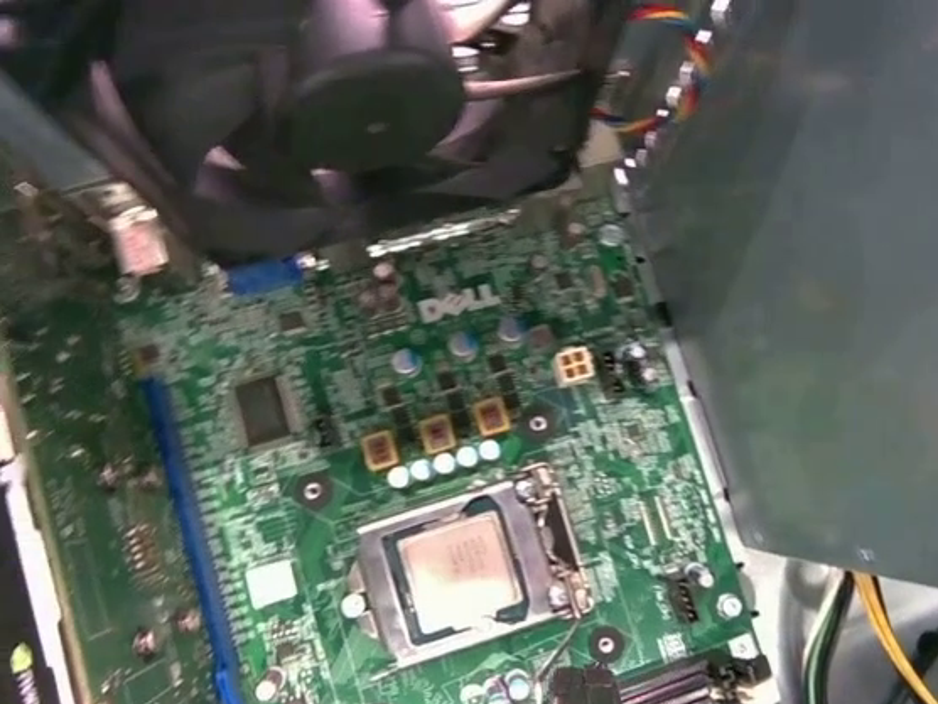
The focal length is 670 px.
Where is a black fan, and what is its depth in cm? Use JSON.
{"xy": [282, 127], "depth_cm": 12.0}
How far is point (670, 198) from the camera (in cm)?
21.2
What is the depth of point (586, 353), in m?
0.21
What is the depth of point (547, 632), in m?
0.21
